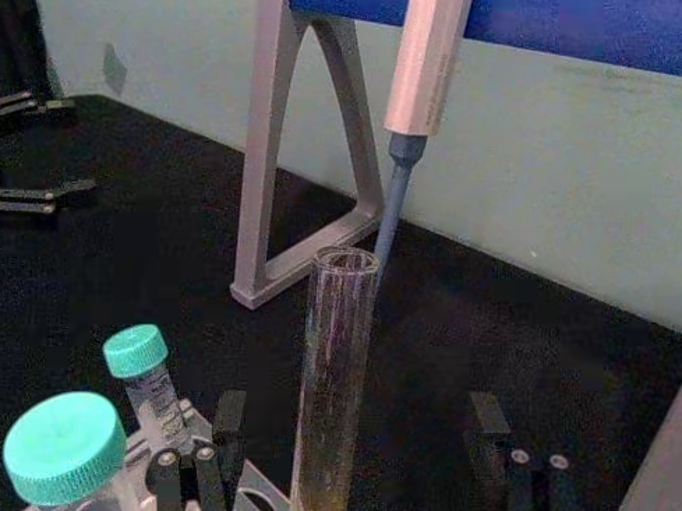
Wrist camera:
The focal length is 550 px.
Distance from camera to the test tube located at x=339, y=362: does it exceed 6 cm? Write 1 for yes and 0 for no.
1

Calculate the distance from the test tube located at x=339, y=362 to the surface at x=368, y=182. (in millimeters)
337 mm

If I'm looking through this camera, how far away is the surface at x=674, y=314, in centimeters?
38.7 cm

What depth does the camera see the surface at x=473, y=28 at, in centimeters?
25.1 cm

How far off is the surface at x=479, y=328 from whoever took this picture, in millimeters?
390 mm

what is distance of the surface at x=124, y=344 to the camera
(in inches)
8.0 in

